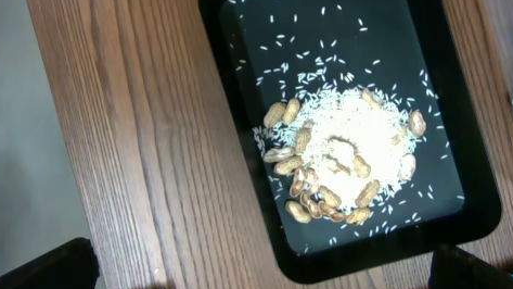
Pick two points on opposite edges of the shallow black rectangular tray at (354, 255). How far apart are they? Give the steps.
Real size ≈ 19.4 cm
Edge pixels: (239, 136), (460, 69)
Size in the image = sqrt((460 - 239)^2 + (136 - 69)^2) = 231 px
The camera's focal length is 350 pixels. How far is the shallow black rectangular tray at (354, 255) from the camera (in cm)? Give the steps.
Distance from the camera = focal length * real size / size in the image = 350 * 19.4 / 231 = 29.4 cm
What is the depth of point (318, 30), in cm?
32.1
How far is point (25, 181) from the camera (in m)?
1.17
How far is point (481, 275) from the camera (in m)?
0.07
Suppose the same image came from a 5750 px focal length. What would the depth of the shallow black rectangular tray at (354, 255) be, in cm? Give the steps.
Distance from the camera = focal length * real size / size in the image = 5750 * 19.4 / 231 = 482.9 cm
